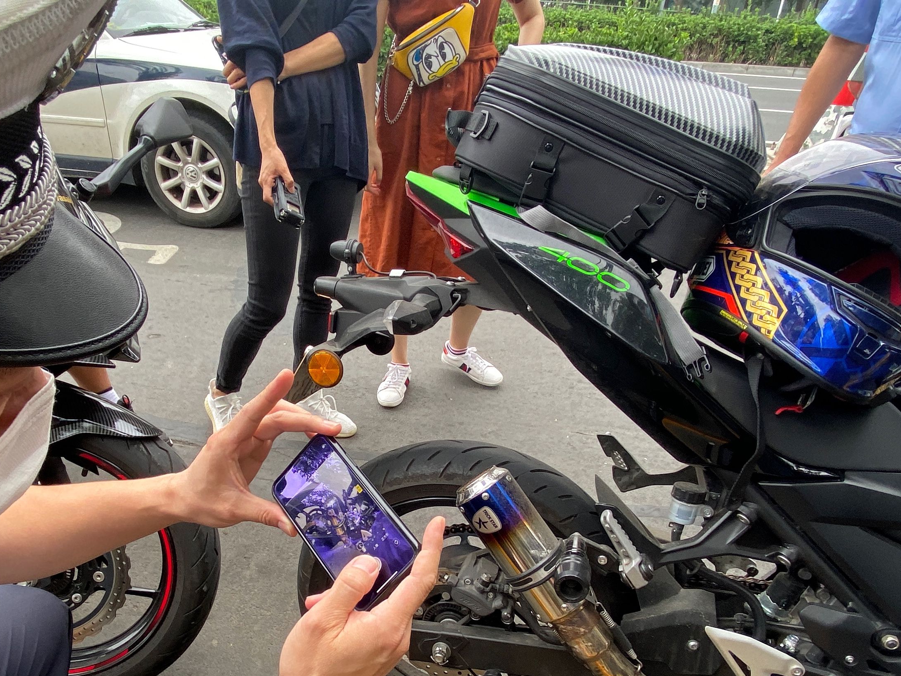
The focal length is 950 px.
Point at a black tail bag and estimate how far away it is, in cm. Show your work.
Pixel: (615, 146)
Edge pixels: (471, 113), (756, 179)
Size in the image = √((756 - 471)² + (179 - 113)²) = 293 px
Actual size ≈ 29.6 cm
Distance = focal length × actual size / size in the image = 950 × 29.6 / 293 = 96.0 cm
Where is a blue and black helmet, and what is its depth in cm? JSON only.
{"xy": [853, 258], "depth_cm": 96.0}
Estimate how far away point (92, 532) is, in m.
0.924
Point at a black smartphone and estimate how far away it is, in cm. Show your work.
Pixel: (344, 516)
Edge pixels: (294, 458), (397, 584)
Size in the image = √((397 - 294)² + (584 - 458)²) = 163 px
Actual size ≈ 15.6 cm
Distance = focal length × actual size / size in the image = 950 × 15.6 / 163 = 90.9 cm
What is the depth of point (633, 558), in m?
1.006
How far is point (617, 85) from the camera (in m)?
0.947
